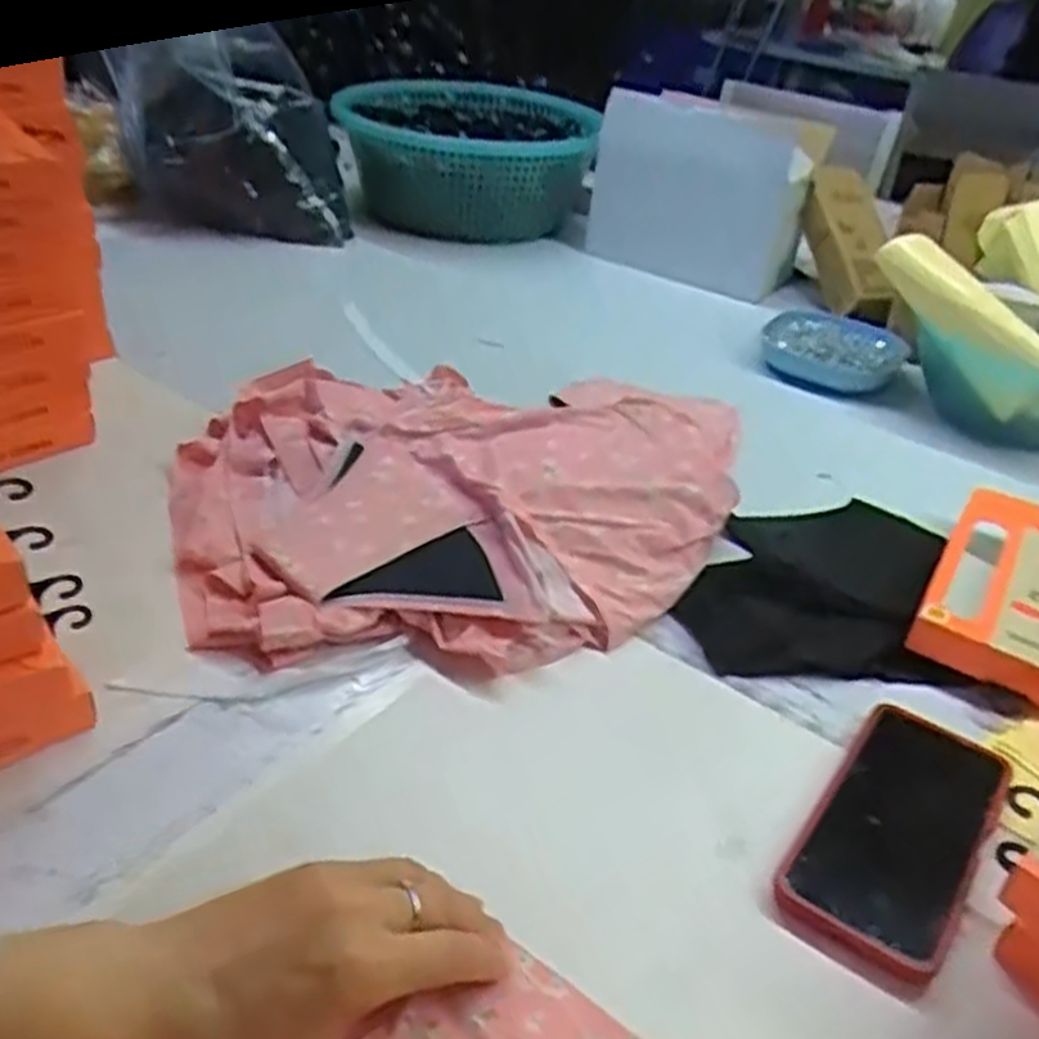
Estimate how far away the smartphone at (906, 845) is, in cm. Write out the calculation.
Opposite edges: (953, 732), (843, 949)
True size parallel to the image plane: about 12.8 cm
Apparent size = sqrt((953 - 843)^2 + (949 - 732)^2) = 243 px
Focal length: about 960 px
Distance from the camera = focal length * true size / apparent size = 960 * 12.8 / 243 = 50.6 cm
